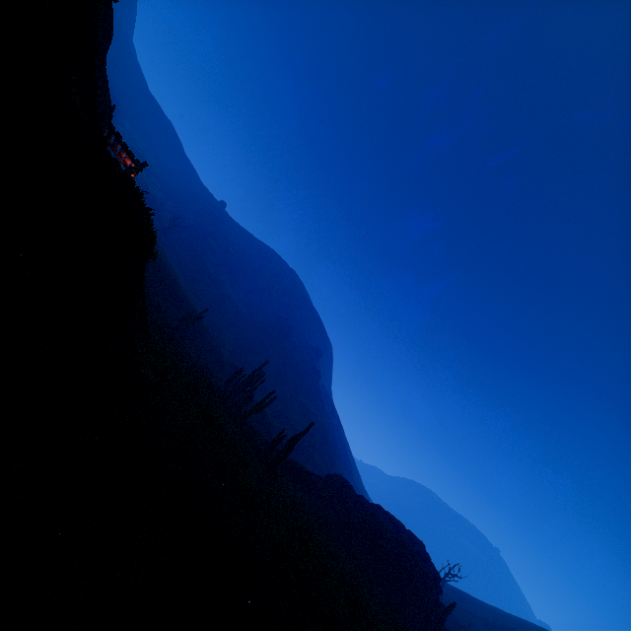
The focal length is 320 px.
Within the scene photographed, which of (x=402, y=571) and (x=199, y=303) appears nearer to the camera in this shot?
(x=402, y=571)

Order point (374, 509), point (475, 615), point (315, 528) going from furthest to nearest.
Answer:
point (475, 615)
point (374, 509)
point (315, 528)

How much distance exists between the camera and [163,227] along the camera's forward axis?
72.8m

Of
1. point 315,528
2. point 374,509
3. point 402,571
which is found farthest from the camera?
point 374,509

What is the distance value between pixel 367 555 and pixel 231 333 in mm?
50161

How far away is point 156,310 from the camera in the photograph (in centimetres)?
2869

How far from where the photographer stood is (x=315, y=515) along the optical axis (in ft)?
73.7

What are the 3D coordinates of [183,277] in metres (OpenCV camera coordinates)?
(-26.91, -7.76, 64.50)

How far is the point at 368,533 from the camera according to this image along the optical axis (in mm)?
24391

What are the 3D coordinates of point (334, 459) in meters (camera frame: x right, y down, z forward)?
(4.01, 30.16, 65.88)

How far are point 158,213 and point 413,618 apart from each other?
82574 millimetres

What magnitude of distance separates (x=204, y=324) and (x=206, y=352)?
10680 millimetres

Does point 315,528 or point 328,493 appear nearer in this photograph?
point 315,528

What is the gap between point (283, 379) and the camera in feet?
223

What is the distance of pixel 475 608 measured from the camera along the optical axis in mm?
62500

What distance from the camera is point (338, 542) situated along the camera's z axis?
861 inches

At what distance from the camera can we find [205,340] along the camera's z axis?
145 ft

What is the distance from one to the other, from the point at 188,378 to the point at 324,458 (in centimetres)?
5129

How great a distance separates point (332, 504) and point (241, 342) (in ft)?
145

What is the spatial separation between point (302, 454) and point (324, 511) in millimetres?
30898

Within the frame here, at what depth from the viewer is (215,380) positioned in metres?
36.5

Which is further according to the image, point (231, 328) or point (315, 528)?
point (231, 328)

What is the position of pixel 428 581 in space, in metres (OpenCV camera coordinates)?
(8.80, 20.71, 24.59)
